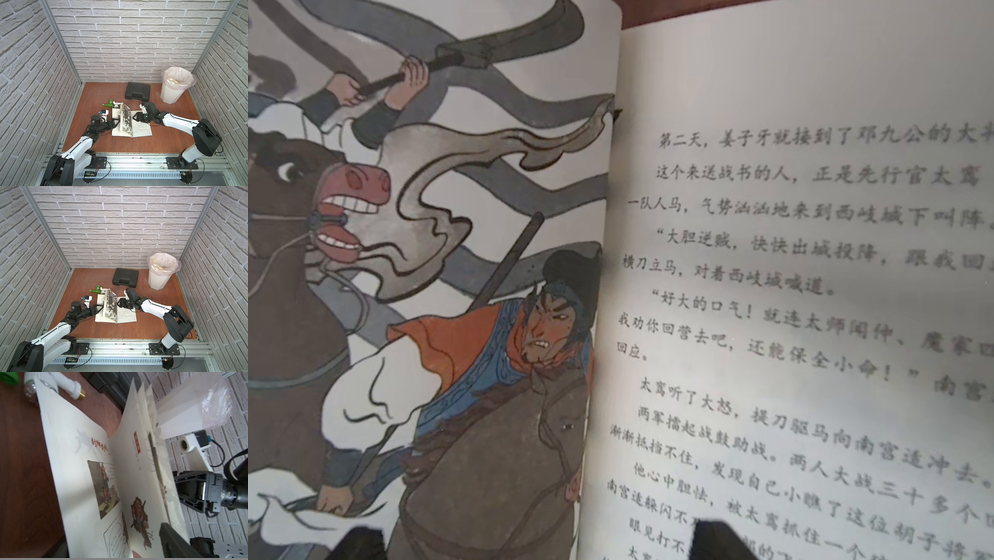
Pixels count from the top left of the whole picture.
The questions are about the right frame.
### How much distance separates the camera from the text page near (940, 332)? Tell me briefly.
I'd estimate 13.5 centimetres.

### What's the range from the camera to point (569, 58)? Tell me briefly.
Depth: 14.6 centimetres.

### Which is at a greater distance from the camera, point (300, 427) or point (560, 4)? Tell me briefly.
Point (560, 4).

### In this image, is point (373, 167) over 7.1 centimetres away from the camera?
yes

### depth of point (680, 414)
Tell me briefly.
Roughly 16.7 centimetres from the viewpoint.

### Looking at this photo, what's the depth of point (413, 431)? Tell me briefly.
Roughly 13.6 centimetres from the viewpoint.

### Depth to point (824, 328), please. Tell me briefly.
14.6 centimetres.

